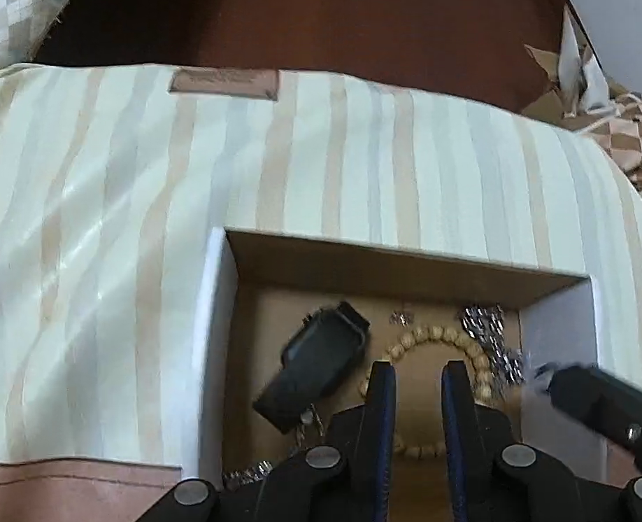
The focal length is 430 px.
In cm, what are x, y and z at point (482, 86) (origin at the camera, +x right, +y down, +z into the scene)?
(36.9, -42.0, 90.7)

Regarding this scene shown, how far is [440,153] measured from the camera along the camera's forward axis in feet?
0.90

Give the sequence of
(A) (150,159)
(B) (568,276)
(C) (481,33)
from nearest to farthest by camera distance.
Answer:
1. (B) (568,276)
2. (A) (150,159)
3. (C) (481,33)

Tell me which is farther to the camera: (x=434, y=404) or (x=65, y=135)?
(x=65, y=135)

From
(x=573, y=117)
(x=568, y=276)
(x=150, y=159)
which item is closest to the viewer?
(x=568, y=276)

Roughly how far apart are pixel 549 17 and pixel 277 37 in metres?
0.86

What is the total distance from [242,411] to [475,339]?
138 mm

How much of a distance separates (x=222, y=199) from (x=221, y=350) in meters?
0.09

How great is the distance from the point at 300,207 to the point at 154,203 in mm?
87

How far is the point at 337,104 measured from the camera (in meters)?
0.27

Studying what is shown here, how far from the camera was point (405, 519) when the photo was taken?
18.3 cm

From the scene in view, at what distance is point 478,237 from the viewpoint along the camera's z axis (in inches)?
10.19

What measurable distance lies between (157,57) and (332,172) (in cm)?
77.4

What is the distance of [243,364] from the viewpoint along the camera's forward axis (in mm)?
219

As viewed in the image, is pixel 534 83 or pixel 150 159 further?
pixel 534 83

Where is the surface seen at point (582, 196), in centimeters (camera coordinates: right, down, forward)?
(19.2, -4.9, 27.3)

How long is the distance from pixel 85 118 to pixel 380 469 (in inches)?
11.06

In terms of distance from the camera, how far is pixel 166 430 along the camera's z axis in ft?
0.67

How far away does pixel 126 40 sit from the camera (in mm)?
819

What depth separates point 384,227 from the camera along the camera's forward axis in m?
0.25

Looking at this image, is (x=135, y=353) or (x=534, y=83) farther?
(x=534, y=83)

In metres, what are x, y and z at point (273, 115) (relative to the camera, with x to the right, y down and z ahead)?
(-0.033, -0.092, 0.265)

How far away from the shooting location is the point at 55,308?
0.21 metres
